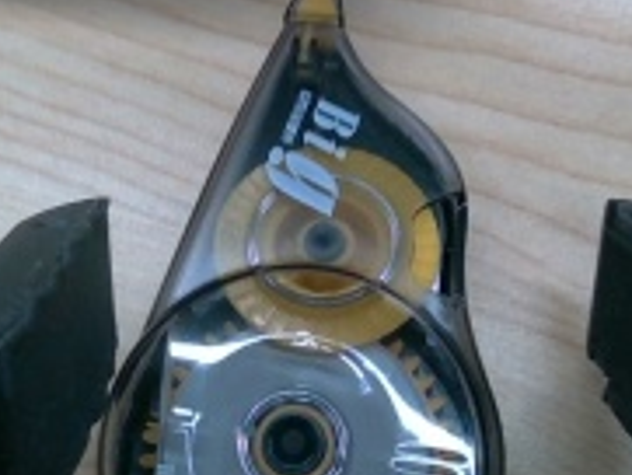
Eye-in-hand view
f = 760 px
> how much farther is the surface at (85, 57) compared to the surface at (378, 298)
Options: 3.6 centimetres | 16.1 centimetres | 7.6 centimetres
3.6 centimetres
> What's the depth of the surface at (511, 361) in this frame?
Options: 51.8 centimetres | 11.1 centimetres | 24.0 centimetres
11.1 centimetres
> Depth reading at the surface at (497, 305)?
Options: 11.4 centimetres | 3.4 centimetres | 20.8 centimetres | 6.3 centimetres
11.4 centimetres
